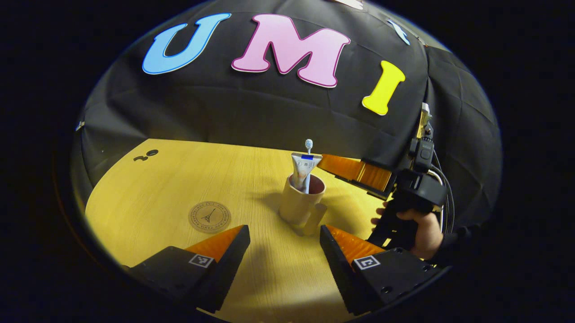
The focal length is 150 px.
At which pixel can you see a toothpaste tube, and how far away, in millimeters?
(304, 168), 205 millimeters

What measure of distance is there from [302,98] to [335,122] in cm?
16.9

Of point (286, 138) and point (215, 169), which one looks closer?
point (215, 169)

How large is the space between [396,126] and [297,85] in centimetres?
54.2

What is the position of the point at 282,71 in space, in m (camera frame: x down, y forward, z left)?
(-0.339, 0.365, 0.015)

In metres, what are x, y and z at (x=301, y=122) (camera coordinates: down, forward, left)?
(-0.180, 0.510, -0.053)

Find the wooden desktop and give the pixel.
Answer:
(157, 192)

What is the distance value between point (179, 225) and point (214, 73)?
481 mm

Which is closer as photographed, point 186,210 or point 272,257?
point 272,257

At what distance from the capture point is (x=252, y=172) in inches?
16.21

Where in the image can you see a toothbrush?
(308, 144)

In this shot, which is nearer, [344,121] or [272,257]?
[272,257]

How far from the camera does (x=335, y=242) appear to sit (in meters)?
0.10

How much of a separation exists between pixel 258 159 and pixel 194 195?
26.0 cm

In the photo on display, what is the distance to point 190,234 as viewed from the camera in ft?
0.62

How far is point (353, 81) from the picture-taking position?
402mm

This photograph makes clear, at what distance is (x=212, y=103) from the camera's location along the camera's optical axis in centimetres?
40.2

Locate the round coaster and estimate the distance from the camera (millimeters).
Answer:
(210,216), 240 millimeters

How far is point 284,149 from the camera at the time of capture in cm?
58.7

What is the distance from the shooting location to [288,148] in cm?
58.5

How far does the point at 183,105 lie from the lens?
373 mm

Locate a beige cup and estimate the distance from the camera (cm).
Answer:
(300,202), 23.9 cm
